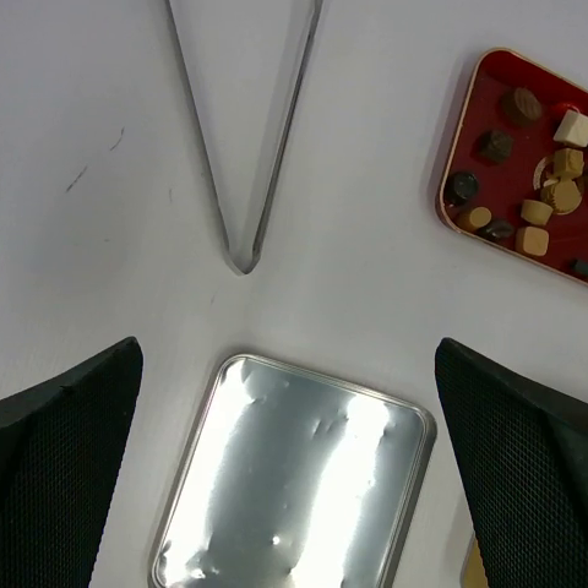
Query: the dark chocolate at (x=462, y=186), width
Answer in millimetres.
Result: I'd put it at 27 mm.
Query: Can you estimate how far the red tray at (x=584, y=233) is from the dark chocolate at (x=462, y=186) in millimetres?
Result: I'd say 142 mm.
